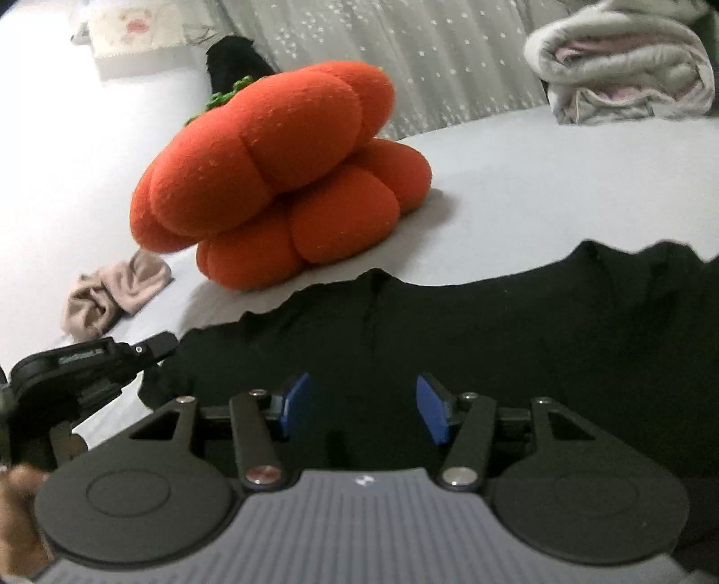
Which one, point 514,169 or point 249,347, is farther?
point 514,169

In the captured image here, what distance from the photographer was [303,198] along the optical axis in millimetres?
349

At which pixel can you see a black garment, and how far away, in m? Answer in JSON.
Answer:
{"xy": [494, 341], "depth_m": 0.181}

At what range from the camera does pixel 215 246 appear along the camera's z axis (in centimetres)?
37.8

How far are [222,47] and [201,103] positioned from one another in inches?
19.04

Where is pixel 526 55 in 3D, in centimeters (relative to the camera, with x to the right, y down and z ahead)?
(56.5, -83.7, 82.5)

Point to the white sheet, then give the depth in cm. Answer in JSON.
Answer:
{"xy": [516, 189], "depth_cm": 37.3}

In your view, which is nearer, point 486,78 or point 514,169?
point 514,169

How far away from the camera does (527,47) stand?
2.558 feet

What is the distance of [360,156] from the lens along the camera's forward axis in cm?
38.2

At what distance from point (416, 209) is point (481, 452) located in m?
0.40

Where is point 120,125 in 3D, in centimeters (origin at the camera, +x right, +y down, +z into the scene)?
(-141.9, -100.4, 137.0)

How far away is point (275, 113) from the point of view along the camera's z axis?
0.25 meters

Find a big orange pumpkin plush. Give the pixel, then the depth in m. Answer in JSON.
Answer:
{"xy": [279, 179], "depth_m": 0.306}

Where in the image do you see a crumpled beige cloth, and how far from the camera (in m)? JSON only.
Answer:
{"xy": [112, 296], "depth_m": 0.590}

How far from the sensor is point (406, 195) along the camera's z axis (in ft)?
1.31

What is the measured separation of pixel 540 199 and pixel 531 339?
232mm

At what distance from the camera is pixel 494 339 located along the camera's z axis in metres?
0.18

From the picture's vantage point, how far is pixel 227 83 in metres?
1.85

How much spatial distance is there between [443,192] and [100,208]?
5.762 feet

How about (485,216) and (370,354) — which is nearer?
(370,354)
